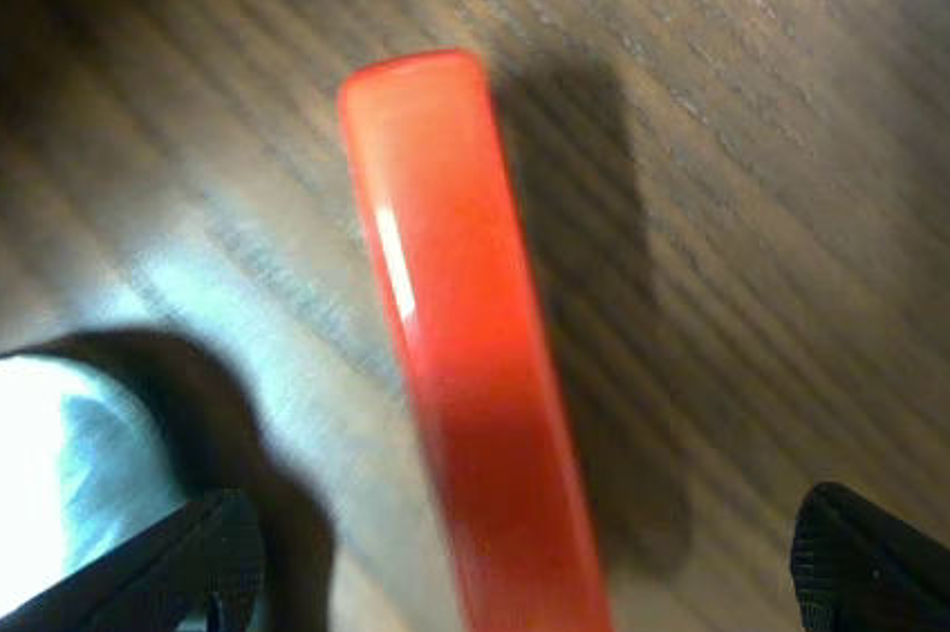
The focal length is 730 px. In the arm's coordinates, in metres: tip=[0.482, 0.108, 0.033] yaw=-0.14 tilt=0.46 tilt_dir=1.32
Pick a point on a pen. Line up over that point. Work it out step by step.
Pen: at (471, 413)
Spot straight below the gripper: (516, 526)
Gap right in the image ≈ -0.006 m
Gap up in the image ≈ 0.016 m
Image right, in the arm's axes = (cos(yaw), sin(yaw)) = (cos(-0.14), sin(-0.14)) = (0.990, -0.140)
Image up, in the arm's axes = (-sin(yaw), cos(yaw)) = (0.140, 0.990)
Move = gap right * image right + gap up * image up = -0.006 * (0.990, -0.140) + 0.016 * (0.140, 0.990) = (-0.004, 0.017) m
Goal = tip + move = (0.482, 0.108) + (-0.004, 0.017) = (0.478, 0.125) m
Length of the move = sqrt((-0.004)^2 + 0.017^2) = 0.017 m
Lined up before moving (within 0.02 m)? 0.017 < 0.02, so yes
